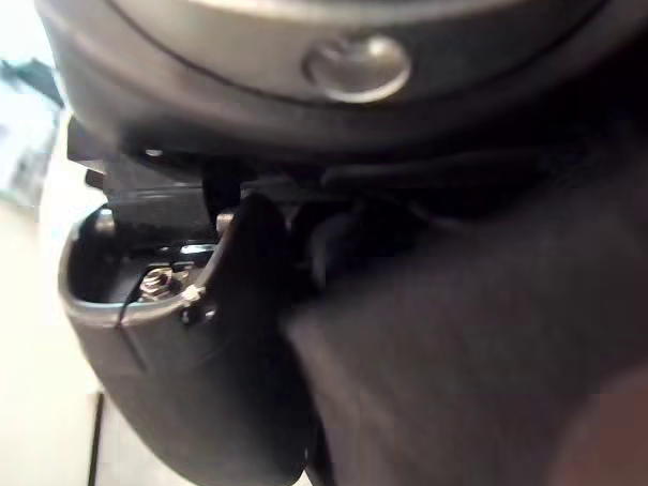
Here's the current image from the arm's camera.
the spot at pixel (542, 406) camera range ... 0.040 m
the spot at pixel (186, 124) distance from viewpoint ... 0.054 m
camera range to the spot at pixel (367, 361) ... 0.061 m
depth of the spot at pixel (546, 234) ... 0.044 m
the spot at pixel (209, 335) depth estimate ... 0.054 m
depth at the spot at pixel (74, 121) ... 0.064 m
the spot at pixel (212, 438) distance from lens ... 0.059 m
